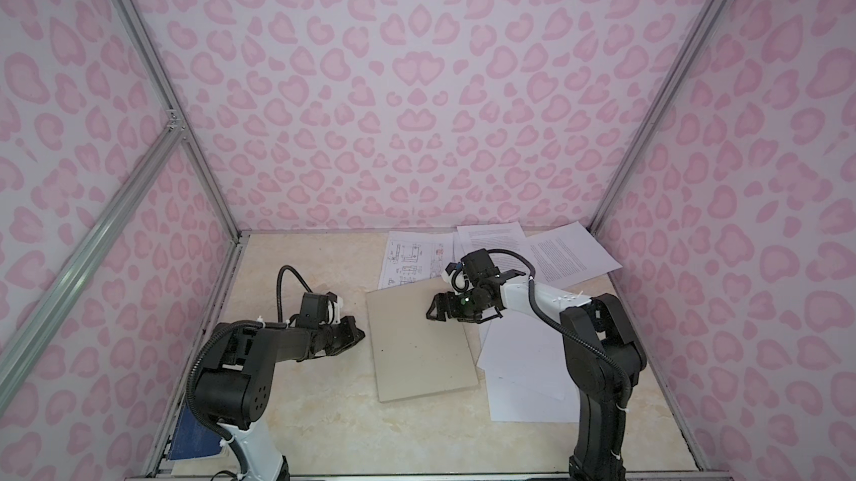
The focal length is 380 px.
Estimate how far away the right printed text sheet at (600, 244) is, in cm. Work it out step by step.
Edges: (578, 221), (622, 266)
Real size: about 20.3 cm
Apparent size = sqrt((622 - 578)^2 + (266 - 221)^2) = 63 px
Distance from the camera = focal length * real size / apparent size = 380 * 20.3 / 63 = 122.4 cm
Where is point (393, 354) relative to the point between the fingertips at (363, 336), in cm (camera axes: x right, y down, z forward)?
7.8, 3.4, -5.7
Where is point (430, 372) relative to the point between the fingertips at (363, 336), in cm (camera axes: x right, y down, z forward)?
16.8, 7.5, -6.9
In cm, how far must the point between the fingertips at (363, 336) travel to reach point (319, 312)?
20.1
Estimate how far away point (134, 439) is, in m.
0.810
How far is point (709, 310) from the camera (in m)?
0.834
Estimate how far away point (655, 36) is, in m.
0.830
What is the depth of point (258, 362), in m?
0.513
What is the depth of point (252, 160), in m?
1.065
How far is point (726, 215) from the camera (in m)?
0.778
